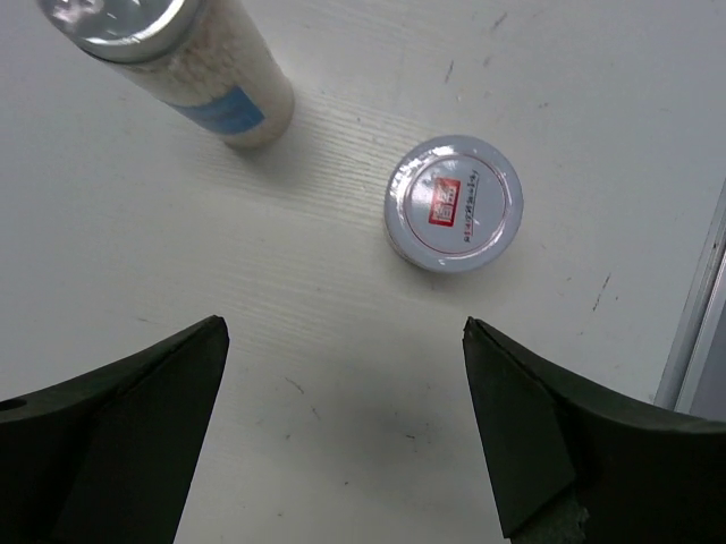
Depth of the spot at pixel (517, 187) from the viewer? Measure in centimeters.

That's 19.9 cm.

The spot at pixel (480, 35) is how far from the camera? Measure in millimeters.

Estimated at 283 mm.

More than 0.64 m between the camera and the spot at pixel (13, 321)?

No.

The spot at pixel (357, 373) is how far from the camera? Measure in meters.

Estimated at 0.299 m.

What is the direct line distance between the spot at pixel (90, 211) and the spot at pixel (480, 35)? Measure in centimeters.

Somewhere around 28.6 cm.

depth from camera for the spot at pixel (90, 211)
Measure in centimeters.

About 30.3 cm.

